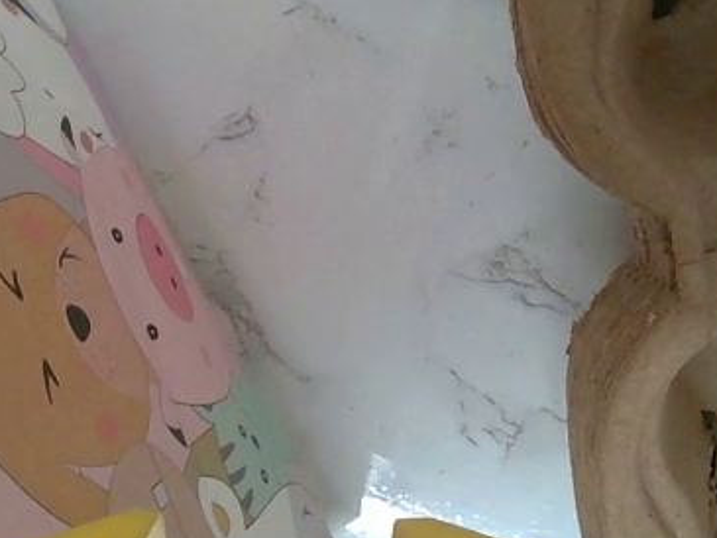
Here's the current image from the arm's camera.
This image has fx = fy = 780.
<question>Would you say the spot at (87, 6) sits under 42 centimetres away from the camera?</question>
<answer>Yes.</answer>
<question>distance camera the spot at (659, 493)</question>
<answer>14.5 centimetres.</answer>
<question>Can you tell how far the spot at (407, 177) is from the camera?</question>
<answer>22.0 centimetres.</answer>
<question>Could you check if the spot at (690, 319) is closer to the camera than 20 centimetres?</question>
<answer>Yes.</answer>
